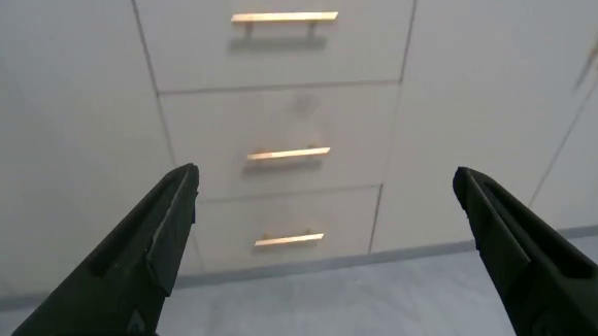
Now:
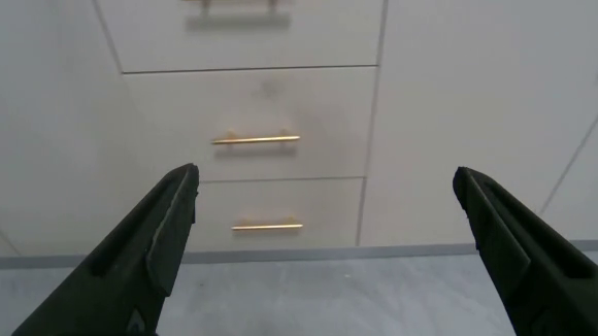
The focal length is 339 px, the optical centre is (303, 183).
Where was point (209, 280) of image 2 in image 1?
[228, 300]
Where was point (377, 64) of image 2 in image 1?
[401, 78]
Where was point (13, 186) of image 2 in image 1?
[22, 216]
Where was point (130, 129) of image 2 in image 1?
[160, 149]
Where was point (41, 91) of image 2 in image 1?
[72, 113]
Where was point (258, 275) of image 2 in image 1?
[277, 290]
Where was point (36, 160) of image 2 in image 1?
[53, 186]
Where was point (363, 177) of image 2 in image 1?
[380, 186]
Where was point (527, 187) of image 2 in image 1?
[517, 185]
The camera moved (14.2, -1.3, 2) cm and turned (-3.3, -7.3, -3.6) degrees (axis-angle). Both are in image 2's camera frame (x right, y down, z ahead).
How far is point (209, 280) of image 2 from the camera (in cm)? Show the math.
In image 1: (228, 300)
Lens distortion: small
Corrected for the turn = (228, 300) rotated by (3.3, 7.3, 3.6) degrees = (267, 273)
Parallax in x = 267 - 209 = 58 px
Pixels from centre = 267 - 303 = -36 px
Depth = (focal length · move right - pixels from centre · move ahead) / parallax = (339 · 14.2 - (-36) · 2) / 58 = (4813.8 - (-72)) / 58 = 4885.8 / 58 = 84.2 cm
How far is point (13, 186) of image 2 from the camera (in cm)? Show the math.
In image 1: (22, 216)
Lens distortion: small
Corrected for the turn = (22, 216) rotated by (3.3, 7.3, 3.6) degrees = (88, 180)
Parallax in x = 88 - 13 = 75 px
Pixels from centre = 88 - 303 = -215 px
Depth = (focal length · move right - pixels from centre · move ahead) / parallax = (339 · 14.2 - (-215) · 2) / 75 = (4813.8 - (-430)) / 75 = 5243.8 / 75 = 69.9 cm
